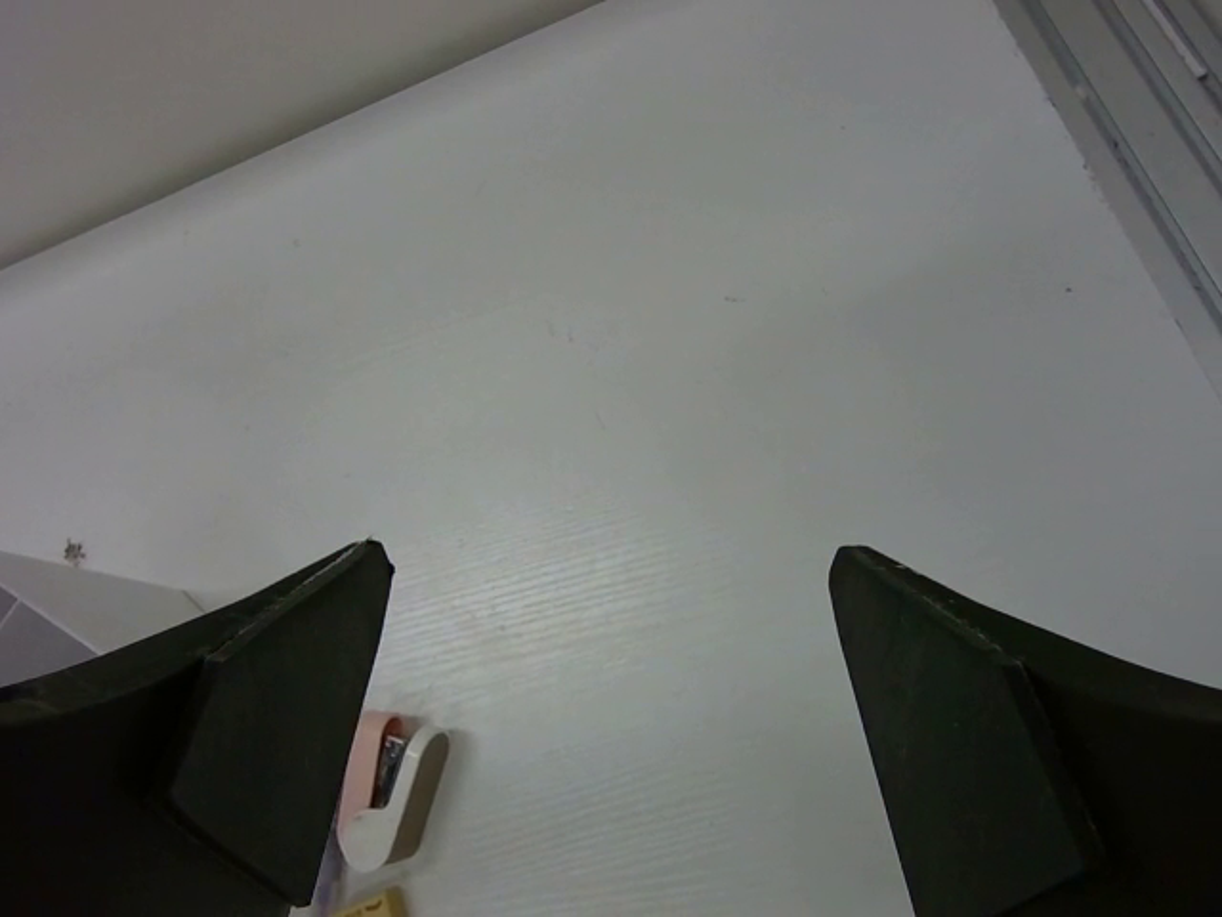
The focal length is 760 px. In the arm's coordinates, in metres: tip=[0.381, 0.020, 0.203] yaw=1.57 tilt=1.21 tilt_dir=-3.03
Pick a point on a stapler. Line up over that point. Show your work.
Stapler: at (392, 793)
Going straight down, the gripper lands at: (742, 648)
Offset right in the image ≈ -0.156 m
Offset up in the image ≈ -0.061 m
Image right, in the arm's axes = (cos(yaw), sin(yaw)) = (cos(1.57), sin(1.57)) = (0.001, 1.000)
Image up, in the arm's axes = (-sin(yaw), cos(yaw)) = (-1.000, 0.001)
Move = offset right × image right + offset up × image up = -0.156 × (0.001, 1.000) + (-0.061) × (-1.000, 0.001) = (0.061, -0.156) m
New position = tip + move = (0.381, 0.020) + (0.061, -0.156) = (0.442, -0.136) m
Distance to move = √(0.061² + (-0.156)²) = 0.168 m
Already lined up (within 0.02 m)? 0.168 ≥ 0.02, so no
